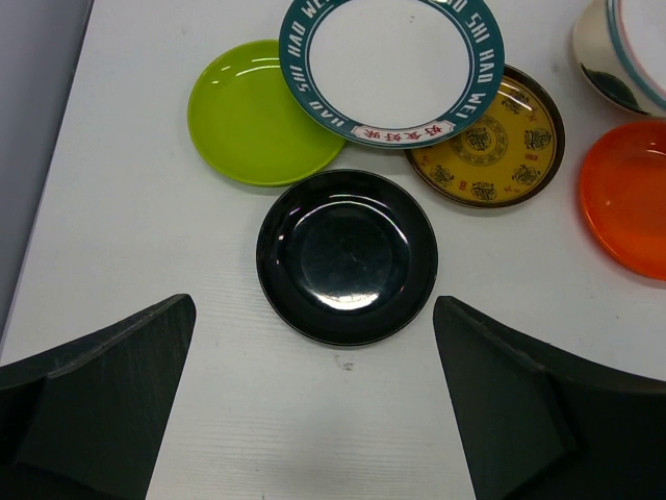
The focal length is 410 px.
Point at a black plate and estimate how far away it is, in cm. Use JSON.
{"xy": [348, 245], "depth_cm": 34.8}
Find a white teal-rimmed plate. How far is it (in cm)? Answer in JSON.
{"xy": [391, 73], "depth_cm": 36.9}
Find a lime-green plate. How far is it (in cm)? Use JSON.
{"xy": [251, 129], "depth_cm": 37.8}
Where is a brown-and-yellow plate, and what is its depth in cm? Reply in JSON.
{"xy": [497, 164], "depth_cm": 37.0}
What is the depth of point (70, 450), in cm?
7.9
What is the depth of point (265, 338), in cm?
33.8
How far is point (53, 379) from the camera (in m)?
0.075
